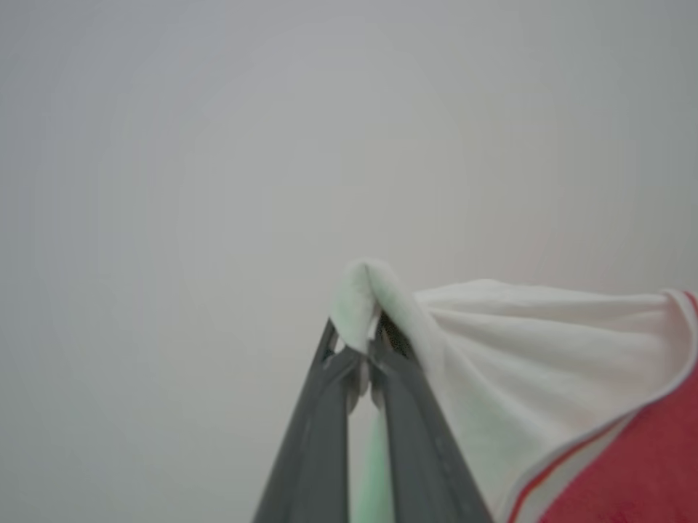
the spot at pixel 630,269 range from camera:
278 mm
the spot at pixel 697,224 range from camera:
268 mm
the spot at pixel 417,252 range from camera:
295 mm
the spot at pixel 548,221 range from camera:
290 mm
